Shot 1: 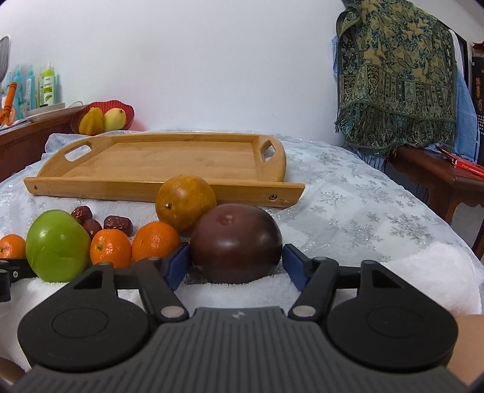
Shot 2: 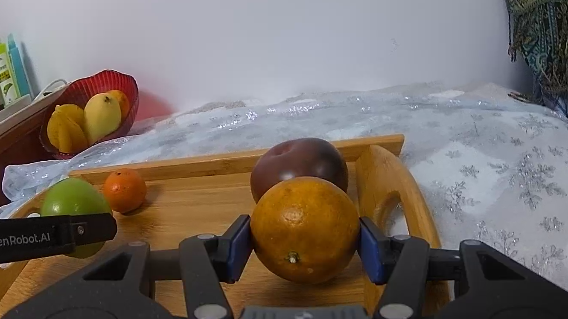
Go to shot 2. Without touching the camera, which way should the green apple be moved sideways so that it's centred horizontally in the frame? right
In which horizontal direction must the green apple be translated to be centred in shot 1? right
